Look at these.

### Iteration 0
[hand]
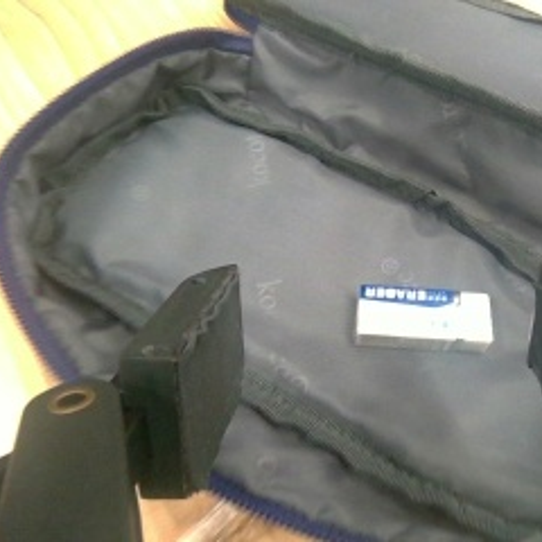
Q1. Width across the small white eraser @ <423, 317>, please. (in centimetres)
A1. It measures about 1.9 cm.

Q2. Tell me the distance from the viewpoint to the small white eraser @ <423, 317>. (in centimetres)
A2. That's 15.7 cm.


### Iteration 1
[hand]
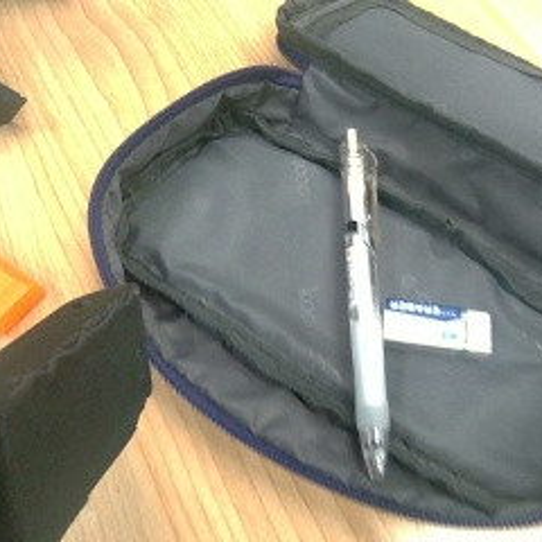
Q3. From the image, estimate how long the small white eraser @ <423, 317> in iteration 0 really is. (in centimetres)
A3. Probably 4.4 cm.

